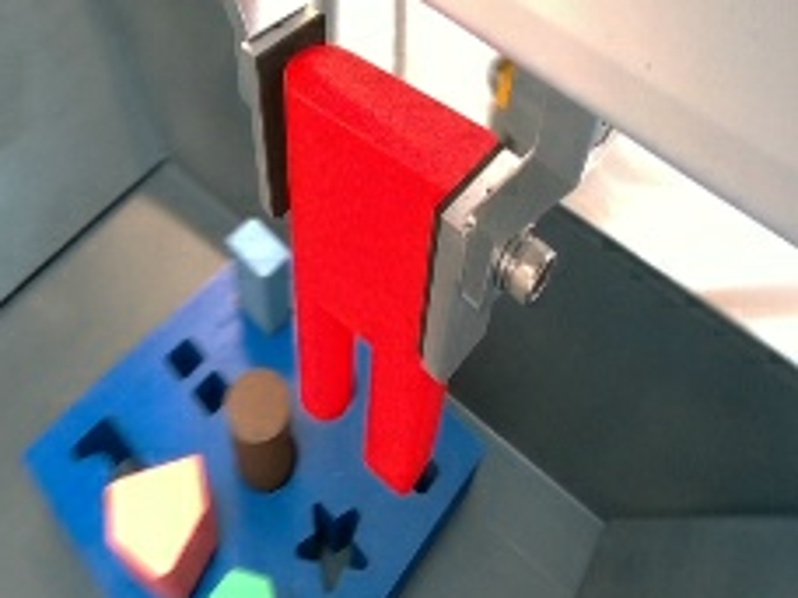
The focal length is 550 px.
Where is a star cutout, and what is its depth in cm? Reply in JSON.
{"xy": [334, 547], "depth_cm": 38.5}
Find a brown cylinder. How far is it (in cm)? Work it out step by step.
Position in the image: (257, 407)
Edges: (231, 433), (287, 427)
Span in the image = sqrt((287 - 231)^2 + (433 - 427)^2) = 56 px
Actual span: about 3.3 cm
Depth = focal length * actual span / span in the image = 550 * 3.3 / 56 = 32.4 cm
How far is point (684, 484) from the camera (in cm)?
36.5
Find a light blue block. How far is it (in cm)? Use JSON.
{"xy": [264, 264], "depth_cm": 38.3}
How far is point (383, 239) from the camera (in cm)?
13.2
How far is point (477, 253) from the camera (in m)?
0.108
